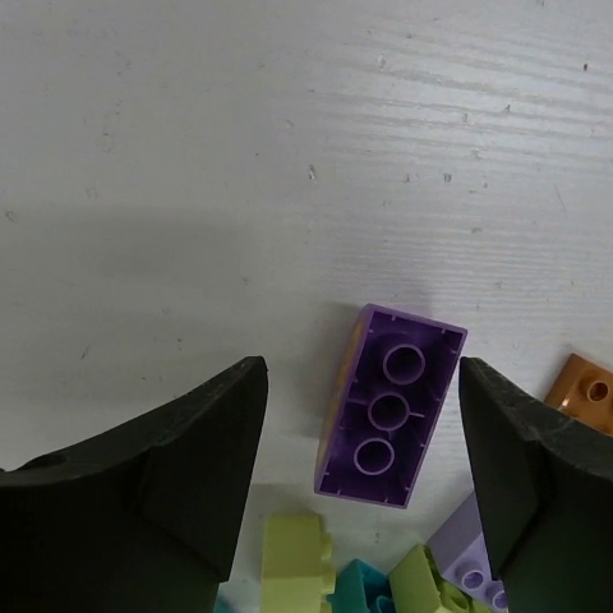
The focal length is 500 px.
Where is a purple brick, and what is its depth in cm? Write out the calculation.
Location: (399, 363)
Endpoints: (356, 499), (414, 315)
Span in the image = √((414 - 356)² + (499 - 315)²) = 193 px
Actual span ≈ 6.2 cm
Depth = focal length × actual span / span in the image = 500 × 6.2 / 193 = 16.1 cm
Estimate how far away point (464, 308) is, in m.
0.175
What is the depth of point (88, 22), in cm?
13.8
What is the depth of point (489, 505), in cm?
11.4
